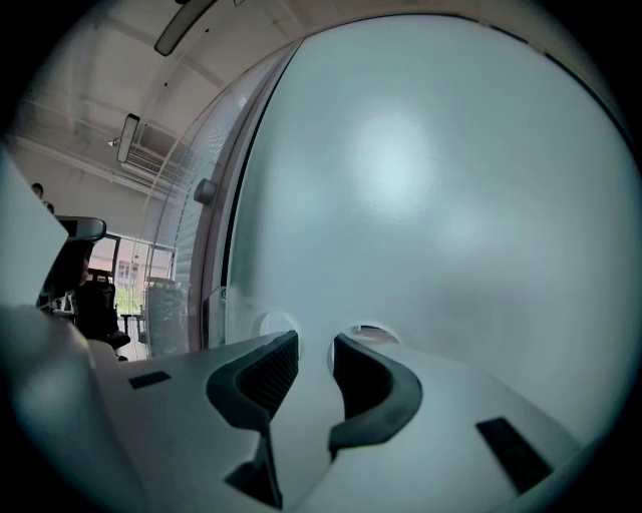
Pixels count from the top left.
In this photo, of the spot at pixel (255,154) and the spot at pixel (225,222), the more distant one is the spot at pixel (255,154).
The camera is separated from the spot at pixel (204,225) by 15.1 cm.
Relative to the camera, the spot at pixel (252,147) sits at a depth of 17.8 cm.
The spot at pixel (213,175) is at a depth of 16.9 cm.
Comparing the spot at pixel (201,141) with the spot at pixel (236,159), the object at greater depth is the spot at pixel (201,141).
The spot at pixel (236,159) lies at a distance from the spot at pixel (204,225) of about 9.0 cm.
